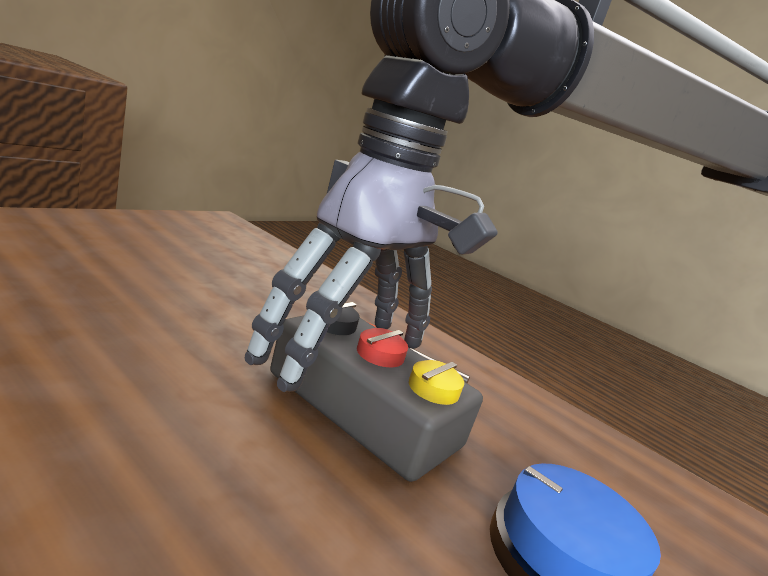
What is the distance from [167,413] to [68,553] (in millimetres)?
131

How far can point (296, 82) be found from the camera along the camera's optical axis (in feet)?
11.57

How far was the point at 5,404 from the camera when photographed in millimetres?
358

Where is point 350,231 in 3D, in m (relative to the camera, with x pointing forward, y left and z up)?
(0.339, 0.022, 0.038)

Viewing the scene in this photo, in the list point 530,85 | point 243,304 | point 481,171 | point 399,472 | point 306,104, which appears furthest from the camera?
point 481,171

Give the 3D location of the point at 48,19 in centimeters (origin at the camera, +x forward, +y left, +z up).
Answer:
(234.3, 155.0, 124.0)

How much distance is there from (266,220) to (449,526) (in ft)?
12.03

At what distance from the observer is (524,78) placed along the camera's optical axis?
0.35m

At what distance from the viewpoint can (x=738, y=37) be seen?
10.304 feet

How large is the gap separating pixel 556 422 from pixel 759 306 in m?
3.45

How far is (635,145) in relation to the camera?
3.55 m

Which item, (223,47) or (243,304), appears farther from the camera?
(223,47)

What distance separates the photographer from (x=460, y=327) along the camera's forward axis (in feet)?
9.53

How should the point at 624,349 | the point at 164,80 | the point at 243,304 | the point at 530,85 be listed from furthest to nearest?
the point at 624,349 > the point at 164,80 > the point at 243,304 > the point at 530,85

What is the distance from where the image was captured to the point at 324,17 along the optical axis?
11.412 ft

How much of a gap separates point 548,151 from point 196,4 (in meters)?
2.62

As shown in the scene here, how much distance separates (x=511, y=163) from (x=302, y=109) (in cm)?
170.9

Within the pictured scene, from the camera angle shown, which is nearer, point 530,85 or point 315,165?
point 530,85

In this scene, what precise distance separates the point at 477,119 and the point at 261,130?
6.020 ft

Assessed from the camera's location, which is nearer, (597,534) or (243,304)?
(597,534)

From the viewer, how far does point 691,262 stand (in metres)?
3.42

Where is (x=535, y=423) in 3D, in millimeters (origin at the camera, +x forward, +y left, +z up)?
(537, -160, -143)

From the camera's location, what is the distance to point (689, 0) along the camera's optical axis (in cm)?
327.4
